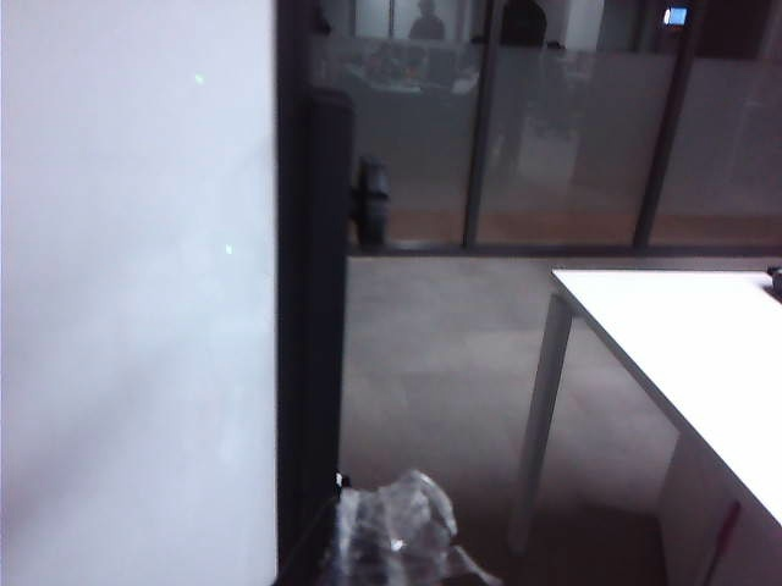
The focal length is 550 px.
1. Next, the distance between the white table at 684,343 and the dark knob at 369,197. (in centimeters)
about 82.9 centimeters
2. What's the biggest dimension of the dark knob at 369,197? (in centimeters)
about 4.4 centimeters
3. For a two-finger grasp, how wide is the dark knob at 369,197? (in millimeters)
about 17 millimeters
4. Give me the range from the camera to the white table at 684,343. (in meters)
about 0.924 meters
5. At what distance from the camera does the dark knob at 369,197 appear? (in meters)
about 0.268 meters
